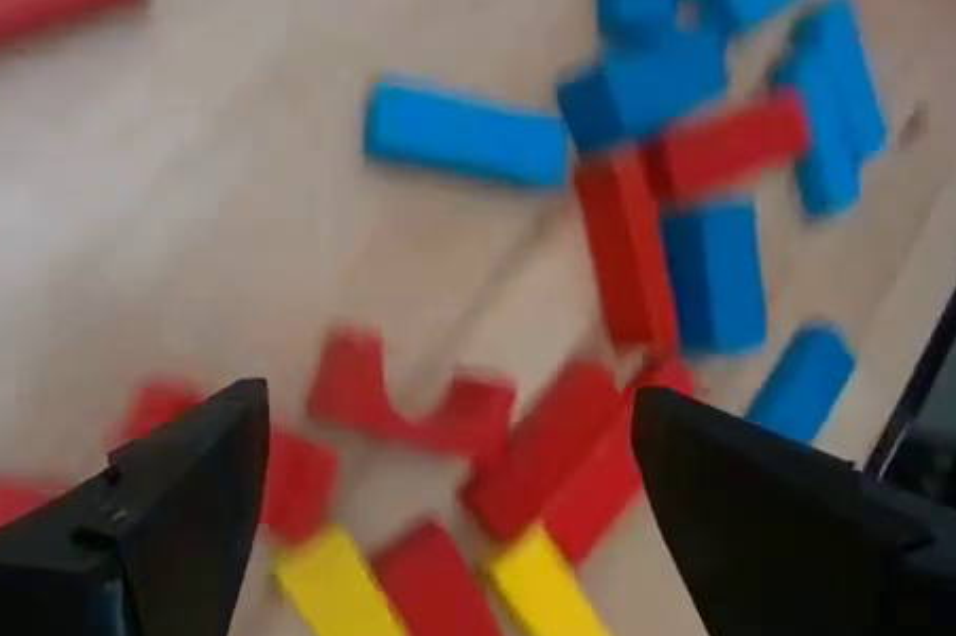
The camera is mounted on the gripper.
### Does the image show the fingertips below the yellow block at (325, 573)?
No.

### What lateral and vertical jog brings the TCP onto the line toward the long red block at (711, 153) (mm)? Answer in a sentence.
The offset is 122 mm right and 16 mm up.

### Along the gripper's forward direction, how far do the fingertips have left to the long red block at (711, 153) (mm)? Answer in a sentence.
I'd say 194 mm.

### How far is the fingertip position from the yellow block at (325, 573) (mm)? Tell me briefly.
About 131 mm from the yellow block at (325, 573).

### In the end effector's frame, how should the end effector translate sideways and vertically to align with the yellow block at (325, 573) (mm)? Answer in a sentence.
To center the yellow block at (325, 573) on the tool axis, the gripper moves 32 mm left and 100 mm down.

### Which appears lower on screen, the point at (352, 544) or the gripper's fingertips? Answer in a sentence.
In the photo, the point at (352, 544) appears lower than the gripper's fingertips.

